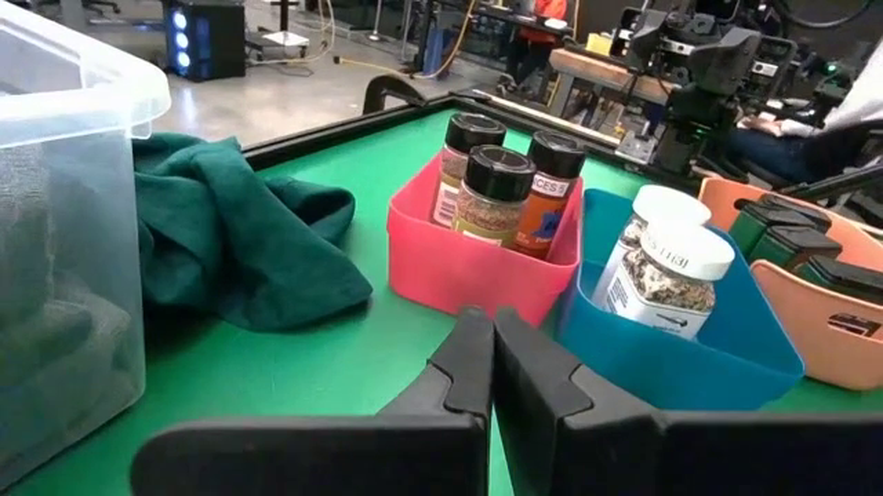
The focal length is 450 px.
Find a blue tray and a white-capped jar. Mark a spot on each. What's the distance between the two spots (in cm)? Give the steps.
Blue tray: pixel (727, 371), depth ≈ 24.5 cm
White-capped jar: pixel (660, 291), depth ≈ 24.5 cm
Difference in the image plane ≈ 5.9 cm
Depth difference = 24.5 − 24.5 = 0.0 cm
Distance = √(difference in the image plane² + depth difference²) = √(5.9² + 0.0²) = 5.9 cm
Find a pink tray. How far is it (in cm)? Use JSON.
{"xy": [451, 270], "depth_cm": 30.9}
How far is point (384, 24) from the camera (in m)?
3.958
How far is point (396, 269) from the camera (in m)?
0.326
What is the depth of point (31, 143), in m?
0.128
